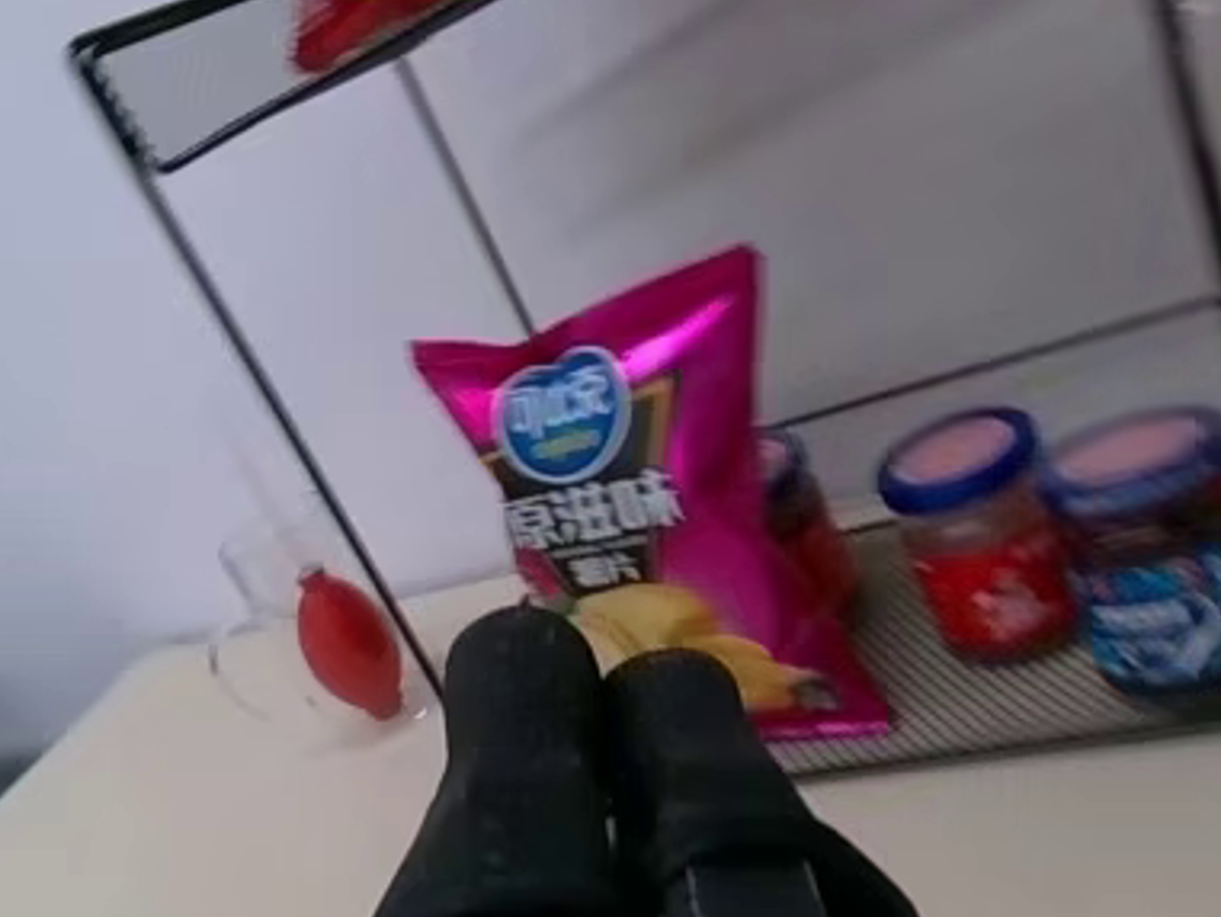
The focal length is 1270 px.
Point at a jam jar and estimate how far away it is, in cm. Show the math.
Pixel: (1152, 492)
Edge pixels: (1128, 415), (1200, 691)
Span in the image = sqrt((1200 - 1128)^2 + (691 - 415)^2) = 285 px
Real span ≈ 8.9 cm
Distance = focal length * real span / span in the image = 1270 * 8.9 / 285 = 39.7 cm
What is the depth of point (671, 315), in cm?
42.6
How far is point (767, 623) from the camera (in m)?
0.45
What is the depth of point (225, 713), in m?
0.78
